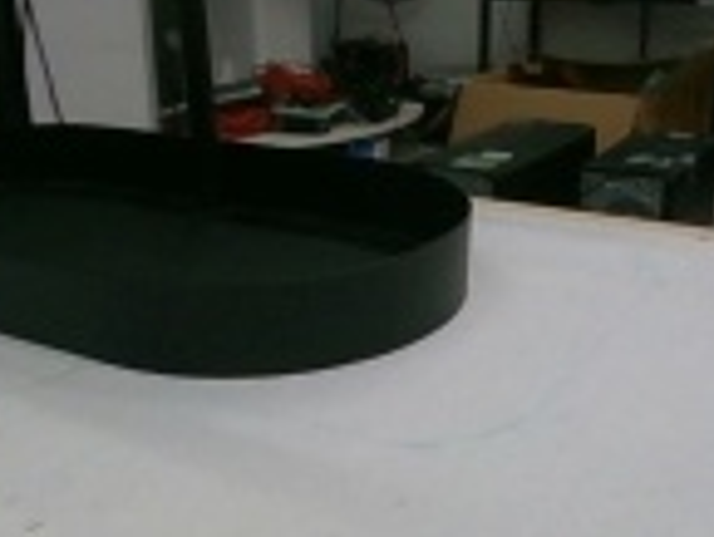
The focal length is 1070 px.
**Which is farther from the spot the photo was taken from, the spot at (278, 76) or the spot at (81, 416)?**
The more distant is the spot at (278, 76).

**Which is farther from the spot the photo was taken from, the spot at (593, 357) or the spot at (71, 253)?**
The more distant is the spot at (71, 253).

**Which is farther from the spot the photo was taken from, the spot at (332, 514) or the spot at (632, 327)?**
The more distant is the spot at (632, 327).

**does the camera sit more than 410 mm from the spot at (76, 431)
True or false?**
false

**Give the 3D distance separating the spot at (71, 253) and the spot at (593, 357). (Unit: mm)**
Around 211 mm, point to point.

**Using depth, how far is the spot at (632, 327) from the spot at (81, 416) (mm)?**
Just about 177 mm.

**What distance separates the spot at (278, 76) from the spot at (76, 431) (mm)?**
Straight line: 3202 mm.

